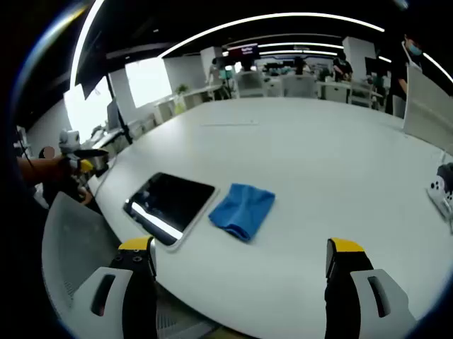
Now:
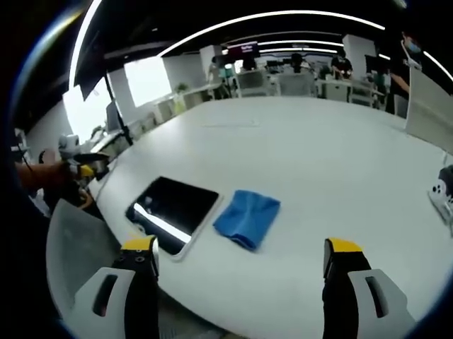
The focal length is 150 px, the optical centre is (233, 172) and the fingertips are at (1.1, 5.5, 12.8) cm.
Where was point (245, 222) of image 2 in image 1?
[240, 213]
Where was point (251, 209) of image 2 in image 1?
[246, 201]
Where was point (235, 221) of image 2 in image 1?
[230, 212]
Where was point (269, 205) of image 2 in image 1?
[264, 198]
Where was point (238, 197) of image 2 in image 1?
[234, 190]
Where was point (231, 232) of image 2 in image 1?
[226, 222]
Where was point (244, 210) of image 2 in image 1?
[239, 202]
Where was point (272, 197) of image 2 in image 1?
[268, 190]
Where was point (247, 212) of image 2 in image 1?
[242, 204]
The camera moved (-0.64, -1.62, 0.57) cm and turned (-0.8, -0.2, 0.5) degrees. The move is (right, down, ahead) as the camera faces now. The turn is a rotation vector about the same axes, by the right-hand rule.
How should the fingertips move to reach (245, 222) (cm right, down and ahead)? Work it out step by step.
Match in image 1: (240, 213)
Lens distortion: too large to triangulate
Depth by eye: about 22.0 cm
Right of the camera: about 1.9 cm
Down from the camera: about 7.6 cm
From the fingertips = (right, down, depth) - fingertips = (1.9, 7.6, 22.0) - (1.1, 5.5, 12.8) = (0.8, 2.1, 9.2) cm
Would closing now pinch that exact spot? no
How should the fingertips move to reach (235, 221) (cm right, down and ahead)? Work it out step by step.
Match in image 1: (230, 212)
Lens distortion: too large to triangulate
Depth by eye: about 23.4 cm
Right of the camera: about 0.3 cm
Down from the camera: about 8.0 cm
From the fingertips = (right, down, depth) - fingertips = (0.3, 8.0, 23.4) - (1.1, 5.5, 12.8) = (-0.8, 2.5, 10.6) cm
Would closing now pinch that exact spot? no
